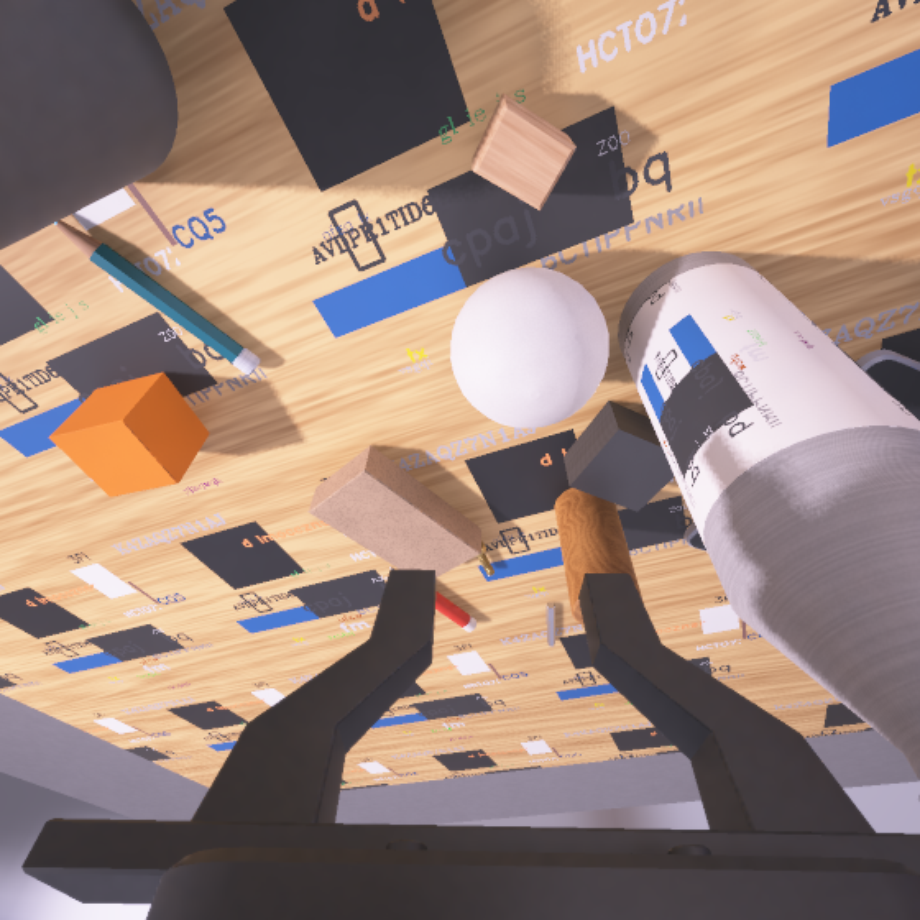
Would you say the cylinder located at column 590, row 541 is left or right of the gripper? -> right
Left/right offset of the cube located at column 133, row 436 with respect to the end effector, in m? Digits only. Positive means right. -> -0.167
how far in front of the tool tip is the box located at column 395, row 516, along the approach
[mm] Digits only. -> 146
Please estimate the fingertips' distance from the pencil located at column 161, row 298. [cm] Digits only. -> 21.4
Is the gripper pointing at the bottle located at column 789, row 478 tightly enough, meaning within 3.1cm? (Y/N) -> N
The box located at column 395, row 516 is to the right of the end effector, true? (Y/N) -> N
